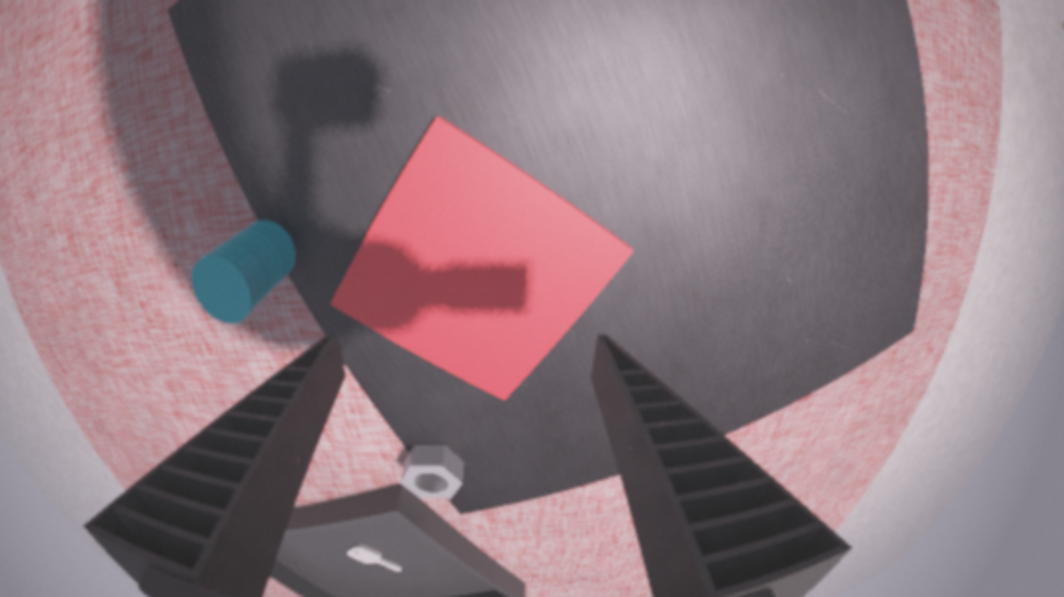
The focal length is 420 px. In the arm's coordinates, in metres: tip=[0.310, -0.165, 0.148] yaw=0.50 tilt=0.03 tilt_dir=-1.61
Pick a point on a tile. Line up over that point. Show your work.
Tile: at (476, 262)
Where the gripper would land: (474, 277)
Error right in the image ≈ 0.000 m
Error up in the image ≈ 0.007 m
Image right, in the arm's axes = (cos(yaw), sin(yaw)) = (cos(0.50), sin(0.50)) = (0.878, 0.479)
Image up, in the arm's axes = (-sin(yaw), cos(yaw)) = (-0.479, 0.878)
Move = error right · image right + error up · image up = 0.000 · (0.878, 0.479) + 0.007 · (-0.479, 0.878) = (-0.003, 0.006) m
Target = tip + move = (0.310, -0.165) + (-0.003, 0.006) = (0.307, -0.159) m
Distance to move = √((-0.003)² + 0.006²) = 0.007 m
Lined up before moving (within 0.02 m)? 0.007 < 0.02, so yes
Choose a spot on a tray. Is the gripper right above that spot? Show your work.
Tray: at (384, 586)
Where the gripper would land: (474, 277)
Error right in the image ≈ -0.096 m
Error up in the image ≈ -0.337 m
Image right, in the arm's axes = (cos(yaw), sin(yaw)) = (cos(0.50), sin(0.50)) = (0.878, 0.479)
Image up, in the arm's axes = (-sin(yaw), cos(yaw)) = (-0.479, 0.878)
Move = error right · image right + error up · image up = -0.096 · (0.878, 0.479) + (-0.337) · (-0.479, 0.878) = (0.077, -0.342) m
Target = tip + move = (0.310, -0.165) + (0.077, -0.342) = (0.387, -0.507) m
Distance to move = √(0.077² + (-0.342)²) = 0.351 m
Lined up (within 0.02 m)? 0.351 ≥ 0.02, so no
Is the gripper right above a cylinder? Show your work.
Cylinder: at (242, 270)
Where the gripper would land: (474, 277)
Error right in the image ≈ -0.087 m
Error up in the image ≈ 0.019 m
Image right, in the arm's axes = (cos(yaw), sin(yaw)) = (cos(0.50), sin(0.50)) = (0.878, 0.479)
Image up, in the arm's axes = (-sin(yaw), cos(yaw)) = (-0.479, 0.878)
Move = error right · image right + error up · image up = -0.087 · (0.878, 0.479) + 0.019 · (-0.479, 0.878) = (-0.085, -0.025) m
Target = tip + move = (0.310, -0.165) + (-0.085, -0.025) = (0.225, -0.190) m
Distance to move = √((-0.085)² + (-0.025)²) = 0.089 m
Lined up (within 0.02 m)? 0.089 ≥ 0.02, so no
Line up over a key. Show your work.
Key: at (370, 556)
Where the gripper would land: (474, 277)
Error right in the image ≈ -0.093 m
Error up in the image ≈ -0.260 m
Image right, in the arm's axes = (cos(yaw), sin(yaw)) = (cos(0.50), sin(0.50)) = (0.878, 0.479)
Image up, in the arm's axes = (-sin(yaw), cos(yaw)) = (-0.479, 0.878)
Move = error right · image right + error up · image up = -0.093 · (0.878, 0.479) + (-0.260) · (-0.479, 0.878) = (0.043, -0.273) m
Target = tip + move = (0.310, -0.165) + (0.043, -0.273) = (0.353, -0.438) m
Distance to move = √(0.043² + (-0.273)²) = 0.276 m
Lined up before moving (within 0.02 m)? 0.276 ≥ 0.02, so no
